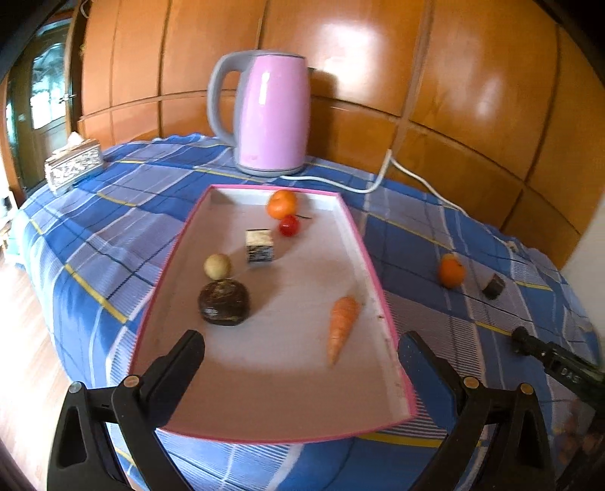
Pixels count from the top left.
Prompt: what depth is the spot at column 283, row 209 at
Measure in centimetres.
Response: 27.5 cm.

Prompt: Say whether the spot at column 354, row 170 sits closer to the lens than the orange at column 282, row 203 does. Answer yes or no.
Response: No.

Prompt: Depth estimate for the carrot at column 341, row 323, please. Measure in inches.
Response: 6.8 in.

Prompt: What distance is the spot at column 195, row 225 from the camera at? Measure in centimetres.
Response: 24.3 cm.

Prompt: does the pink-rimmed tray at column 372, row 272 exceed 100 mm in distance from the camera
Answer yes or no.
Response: Yes.

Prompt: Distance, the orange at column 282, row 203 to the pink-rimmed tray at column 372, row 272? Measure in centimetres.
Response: 13.7 cm.

